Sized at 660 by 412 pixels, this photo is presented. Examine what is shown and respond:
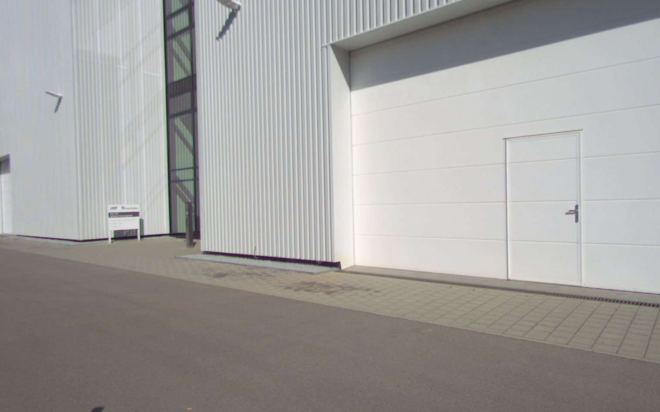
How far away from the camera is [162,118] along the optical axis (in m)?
19.8

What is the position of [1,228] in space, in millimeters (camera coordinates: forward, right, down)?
(26739, -20467, 1369)

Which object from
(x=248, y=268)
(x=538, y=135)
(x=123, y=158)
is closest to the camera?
(x=538, y=135)

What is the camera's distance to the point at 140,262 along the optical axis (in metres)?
11.1

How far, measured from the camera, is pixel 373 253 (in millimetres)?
8768

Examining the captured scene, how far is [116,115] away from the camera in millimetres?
18212

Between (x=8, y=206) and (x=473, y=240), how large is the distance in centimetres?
2825

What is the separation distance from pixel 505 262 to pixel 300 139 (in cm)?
460

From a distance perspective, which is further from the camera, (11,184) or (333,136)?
(11,184)

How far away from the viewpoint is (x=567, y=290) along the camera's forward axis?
650cm

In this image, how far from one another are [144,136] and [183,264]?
10.8m

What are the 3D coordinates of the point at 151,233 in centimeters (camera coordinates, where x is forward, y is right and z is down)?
(1934, -802, 119)

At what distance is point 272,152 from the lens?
31.7ft

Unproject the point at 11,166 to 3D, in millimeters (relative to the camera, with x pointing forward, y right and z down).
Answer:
(22832, -16898, -2039)

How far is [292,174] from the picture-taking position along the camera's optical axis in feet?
30.5

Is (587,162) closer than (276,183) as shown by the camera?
Yes

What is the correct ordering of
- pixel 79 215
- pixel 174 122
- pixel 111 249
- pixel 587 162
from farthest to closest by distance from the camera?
1. pixel 174 122
2. pixel 79 215
3. pixel 111 249
4. pixel 587 162

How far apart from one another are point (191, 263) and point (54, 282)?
9.28 ft

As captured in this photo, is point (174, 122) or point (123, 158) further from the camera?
point (174, 122)

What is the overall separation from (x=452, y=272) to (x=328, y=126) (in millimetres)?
3566

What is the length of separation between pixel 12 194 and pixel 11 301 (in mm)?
22516

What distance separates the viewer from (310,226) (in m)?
8.95

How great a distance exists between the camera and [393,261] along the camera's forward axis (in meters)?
8.49
